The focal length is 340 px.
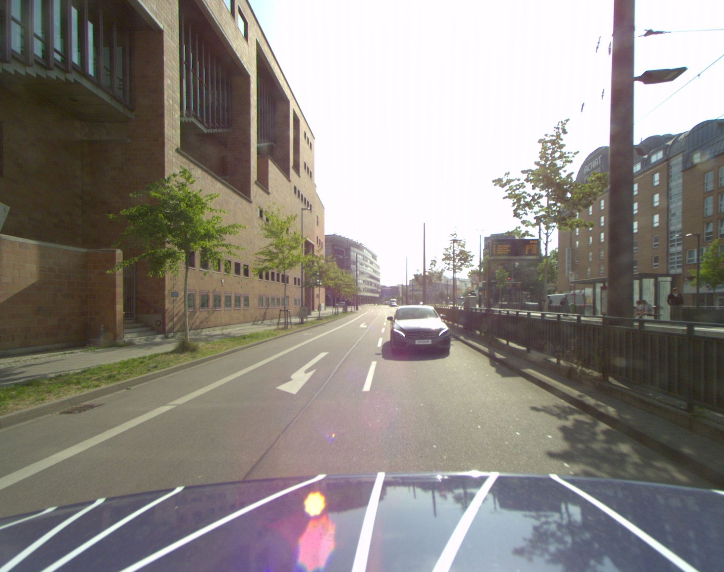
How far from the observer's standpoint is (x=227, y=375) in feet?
27.9

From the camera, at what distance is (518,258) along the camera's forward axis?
11.3 meters

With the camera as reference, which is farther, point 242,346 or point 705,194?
point 705,194

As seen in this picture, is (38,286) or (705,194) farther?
(705,194)

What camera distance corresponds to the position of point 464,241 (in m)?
19.7

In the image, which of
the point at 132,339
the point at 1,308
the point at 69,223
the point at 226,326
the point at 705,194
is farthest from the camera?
the point at 705,194

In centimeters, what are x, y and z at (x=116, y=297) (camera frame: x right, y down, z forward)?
(-844, 45, 1210)

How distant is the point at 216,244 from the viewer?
11.2 metres

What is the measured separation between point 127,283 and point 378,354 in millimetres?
11266

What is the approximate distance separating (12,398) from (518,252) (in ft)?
42.8

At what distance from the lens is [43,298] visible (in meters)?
10.7

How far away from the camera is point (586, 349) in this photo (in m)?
5.18

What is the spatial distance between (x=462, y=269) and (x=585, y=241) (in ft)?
177

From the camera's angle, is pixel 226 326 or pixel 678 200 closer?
pixel 226 326

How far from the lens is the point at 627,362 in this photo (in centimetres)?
422

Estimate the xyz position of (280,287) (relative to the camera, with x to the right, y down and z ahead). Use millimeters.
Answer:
(-6721, 165, 28352)

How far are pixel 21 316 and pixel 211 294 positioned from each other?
811 centimetres

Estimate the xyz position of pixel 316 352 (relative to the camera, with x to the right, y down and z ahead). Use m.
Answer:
(-1.56, 2.36, 11.77)

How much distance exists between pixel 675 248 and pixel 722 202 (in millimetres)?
7294

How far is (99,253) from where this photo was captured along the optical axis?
14846 millimetres

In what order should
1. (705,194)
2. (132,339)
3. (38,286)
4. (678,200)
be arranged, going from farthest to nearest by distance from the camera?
1. (678,200)
2. (705,194)
3. (132,339)
4. (38,286)

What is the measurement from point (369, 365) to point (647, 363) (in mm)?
6221

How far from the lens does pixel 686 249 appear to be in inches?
1503
